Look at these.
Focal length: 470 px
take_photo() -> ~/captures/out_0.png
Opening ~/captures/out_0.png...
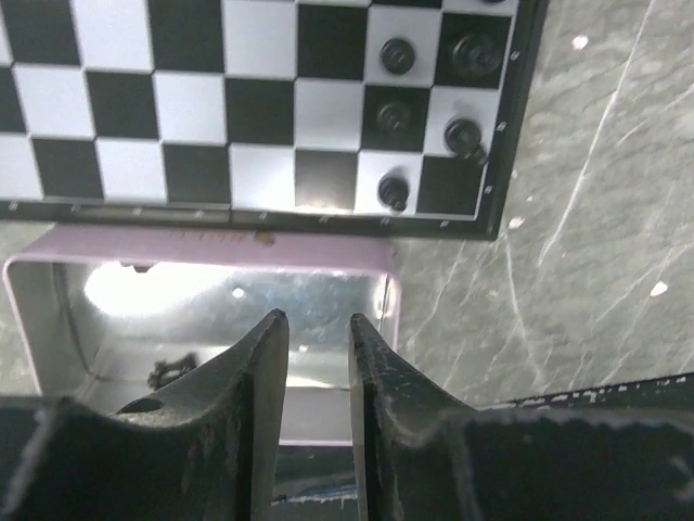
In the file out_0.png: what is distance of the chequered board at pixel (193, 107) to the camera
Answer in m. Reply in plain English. It's 0.218 meters away.
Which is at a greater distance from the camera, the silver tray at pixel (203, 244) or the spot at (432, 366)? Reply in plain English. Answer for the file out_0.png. The spot at (432, 366) is more distant.
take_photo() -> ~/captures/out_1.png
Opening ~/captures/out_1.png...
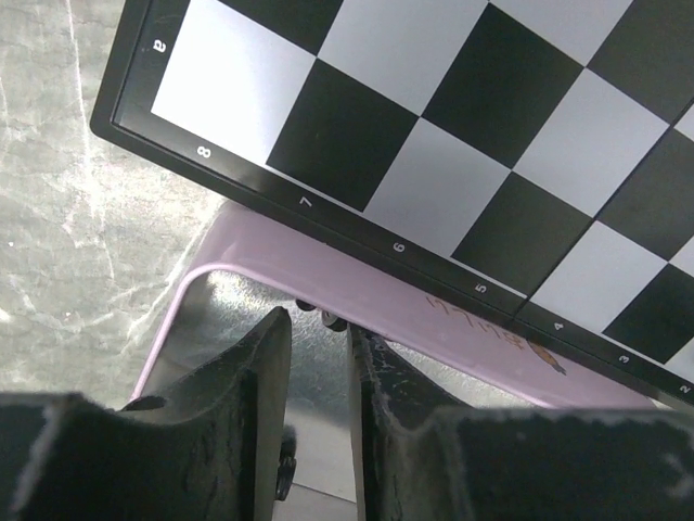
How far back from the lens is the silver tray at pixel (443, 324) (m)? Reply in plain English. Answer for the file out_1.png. About 0.135 meters from the camera.
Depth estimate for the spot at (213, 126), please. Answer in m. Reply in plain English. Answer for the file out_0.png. Depth: 0.222 meters.
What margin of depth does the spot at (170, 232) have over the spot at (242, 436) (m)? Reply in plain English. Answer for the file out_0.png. 0.166 meters behind.
